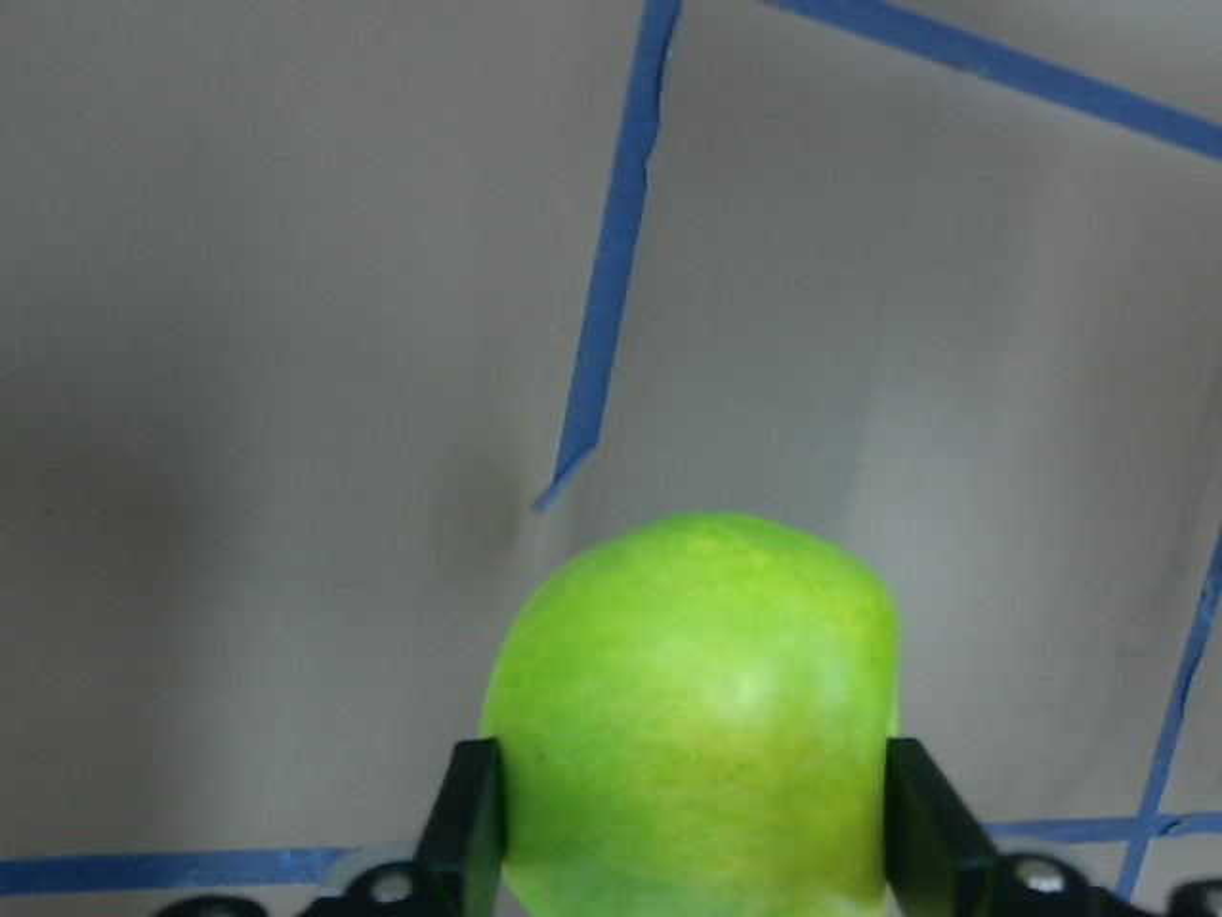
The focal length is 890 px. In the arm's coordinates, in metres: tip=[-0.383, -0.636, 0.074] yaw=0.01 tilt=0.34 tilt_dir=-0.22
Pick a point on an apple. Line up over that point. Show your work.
Apple: pixel (690, 705)
Going straight down, the gripper lands at: (684, 779)
Offset right in the image ≈ -0.006 m
Offset up in the image ≈ 0.023 m
Image right, in the arm's axes = (cos(yaw), sin(yaw)) = (cos(0.01), sin(0.01)) = (1.000, 0.010)
Image up, in the arm's axes = (-sin(yaw), cos(yaw)) = (-0.010, 1.000)
Move = offset right × image right + offset up × image up = -0.006 × (1.000, 0.010) + 0.023 × (-0.010, 1.000) = (-0.006, 0.023) m
Goal = tip + move = (-0.383, -0.636) + (-0.006, 0.023) = (-0.389, -0.613) m
Length of the move = √((-0.006)² + 0.023²) = 0.024 m
Lined up before moving (within 0.02 m)? 0.024 ≥ 0.02, so no
